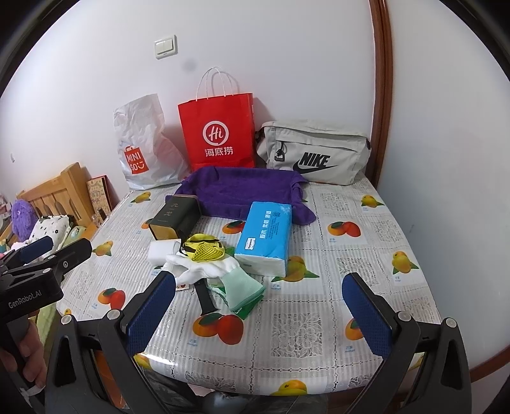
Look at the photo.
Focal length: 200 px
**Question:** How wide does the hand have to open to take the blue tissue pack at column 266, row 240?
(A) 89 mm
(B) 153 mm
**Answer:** A

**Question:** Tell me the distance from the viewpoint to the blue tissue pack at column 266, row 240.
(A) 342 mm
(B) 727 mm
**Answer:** A

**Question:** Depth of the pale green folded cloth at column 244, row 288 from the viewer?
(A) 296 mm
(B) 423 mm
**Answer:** A

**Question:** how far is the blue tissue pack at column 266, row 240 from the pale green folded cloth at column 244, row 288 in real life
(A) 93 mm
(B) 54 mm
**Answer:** A

